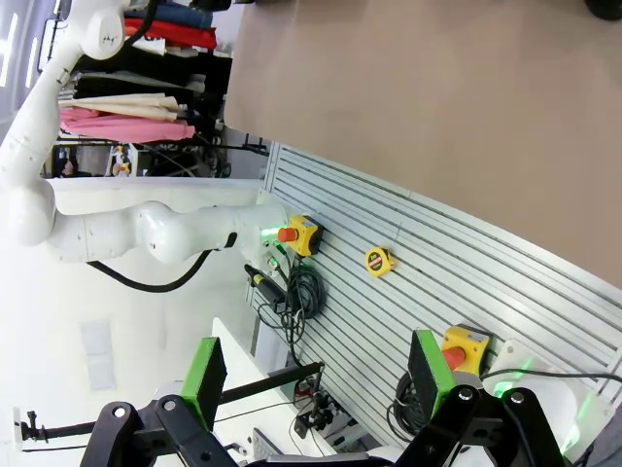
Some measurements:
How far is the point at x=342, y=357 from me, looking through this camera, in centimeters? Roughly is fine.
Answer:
~85 cm
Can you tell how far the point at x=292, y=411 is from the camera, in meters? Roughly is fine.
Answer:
~0.88 m
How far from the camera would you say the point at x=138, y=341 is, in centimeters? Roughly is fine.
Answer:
~201 cm
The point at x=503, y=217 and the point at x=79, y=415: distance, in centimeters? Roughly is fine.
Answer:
~270 cm
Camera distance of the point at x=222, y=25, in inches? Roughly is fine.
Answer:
~112 in
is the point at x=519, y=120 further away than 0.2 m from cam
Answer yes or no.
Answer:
yes
